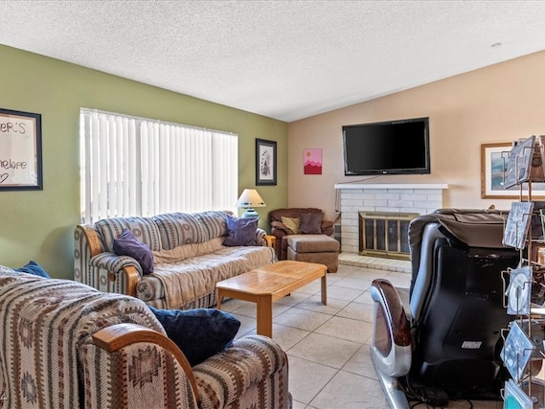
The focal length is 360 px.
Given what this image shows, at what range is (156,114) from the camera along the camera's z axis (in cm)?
420

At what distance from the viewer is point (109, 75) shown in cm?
367

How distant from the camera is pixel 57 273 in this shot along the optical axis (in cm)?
329

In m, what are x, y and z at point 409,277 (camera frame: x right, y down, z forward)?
(1.87, 1.00, 5.04)

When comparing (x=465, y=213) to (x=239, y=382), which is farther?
(x=465, y=213)

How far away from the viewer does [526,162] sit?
1.15 metres

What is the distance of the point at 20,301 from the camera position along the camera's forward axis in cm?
107

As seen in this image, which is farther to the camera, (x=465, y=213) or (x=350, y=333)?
(x=350, y=333)

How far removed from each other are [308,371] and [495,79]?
4.86 m

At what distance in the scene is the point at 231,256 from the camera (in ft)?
13.3

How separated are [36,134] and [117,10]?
1.34 metres

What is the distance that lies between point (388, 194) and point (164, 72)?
3804 millimetres

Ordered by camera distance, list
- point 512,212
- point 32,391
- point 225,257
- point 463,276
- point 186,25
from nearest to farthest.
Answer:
1. point 32,391
2. point 512,212
3. point 463,276
4. point 186,25
5. point 225,257

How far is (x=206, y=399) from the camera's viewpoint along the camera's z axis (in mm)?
1117

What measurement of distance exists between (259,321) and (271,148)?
4.00 metres

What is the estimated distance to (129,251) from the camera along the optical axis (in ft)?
10.2

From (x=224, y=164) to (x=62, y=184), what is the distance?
2.37m

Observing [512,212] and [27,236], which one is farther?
[27,236]

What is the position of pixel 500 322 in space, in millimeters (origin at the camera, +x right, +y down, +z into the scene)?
(1109, 574, 1811)

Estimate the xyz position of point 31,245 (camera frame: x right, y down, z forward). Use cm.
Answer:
(-209, 36, 307)

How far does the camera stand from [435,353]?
6.33 feet

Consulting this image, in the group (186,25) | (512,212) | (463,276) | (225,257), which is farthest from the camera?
(225,257)

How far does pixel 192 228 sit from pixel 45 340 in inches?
129
